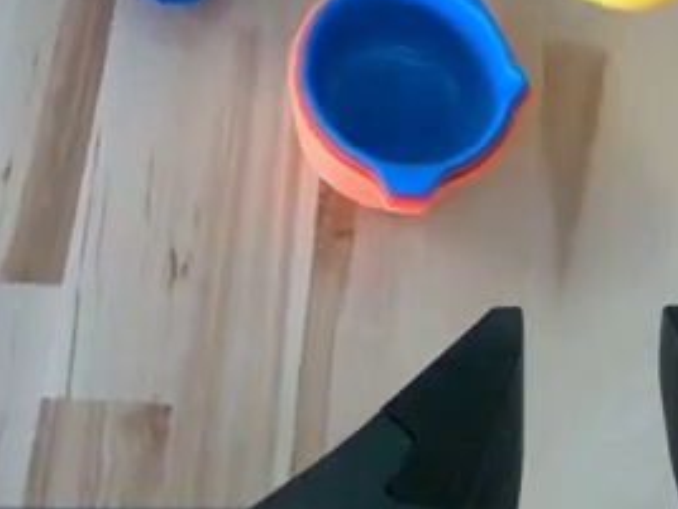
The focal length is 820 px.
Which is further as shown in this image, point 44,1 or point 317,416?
point 44,1

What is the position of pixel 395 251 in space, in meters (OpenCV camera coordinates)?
(0.025, -0.001, 0.344)

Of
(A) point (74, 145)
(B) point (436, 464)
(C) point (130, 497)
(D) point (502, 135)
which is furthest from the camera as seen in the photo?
(A) point (74, 145)

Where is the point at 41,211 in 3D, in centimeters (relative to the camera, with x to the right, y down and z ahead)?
(-10.7, -1.7, 33.6)

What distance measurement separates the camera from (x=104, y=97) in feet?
1.134

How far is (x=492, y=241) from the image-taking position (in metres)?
0.348

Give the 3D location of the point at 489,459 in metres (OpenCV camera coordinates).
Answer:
(0.013, 0.017, 0.070)

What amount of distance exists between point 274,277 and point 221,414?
0.179 ft

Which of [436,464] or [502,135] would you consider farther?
[502,135]

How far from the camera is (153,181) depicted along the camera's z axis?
341mm

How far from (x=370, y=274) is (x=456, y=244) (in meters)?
0.038

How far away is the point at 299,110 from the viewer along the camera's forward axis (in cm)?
29.8

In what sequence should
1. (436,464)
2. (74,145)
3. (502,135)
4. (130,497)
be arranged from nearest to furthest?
(436,464) → (502,135) → (130,497) → (74,145)

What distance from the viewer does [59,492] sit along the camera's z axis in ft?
1.045

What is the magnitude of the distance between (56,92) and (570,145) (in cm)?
21.1

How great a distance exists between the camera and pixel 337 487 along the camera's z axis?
0.064 metres

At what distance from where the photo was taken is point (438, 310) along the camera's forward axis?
1.118ft

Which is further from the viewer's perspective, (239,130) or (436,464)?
(239,130)

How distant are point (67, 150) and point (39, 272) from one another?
0.047 metres

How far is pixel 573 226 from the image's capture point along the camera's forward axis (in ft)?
1.155

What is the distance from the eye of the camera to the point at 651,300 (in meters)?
0.349

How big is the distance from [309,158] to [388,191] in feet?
0.176

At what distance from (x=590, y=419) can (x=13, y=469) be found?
215 millimetres
